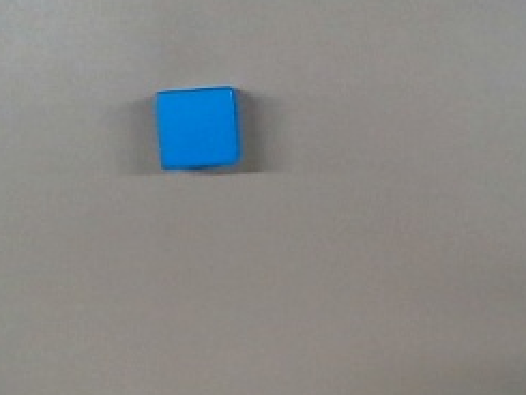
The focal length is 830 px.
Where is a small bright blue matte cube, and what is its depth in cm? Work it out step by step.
Position in the image: (196, 119)
Edges: (195, 88), (201, 169)
Span in the image = sqrt((201 - 195)^2 + (169 - 88)^2) = 81 px
True span ≈ 5.1 cm
Distance = focal length * true span / span in the image = 830 * 5.1 / 81 = 52.3 cm
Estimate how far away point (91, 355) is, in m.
0.599
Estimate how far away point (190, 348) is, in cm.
59.5
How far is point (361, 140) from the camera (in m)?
0.569
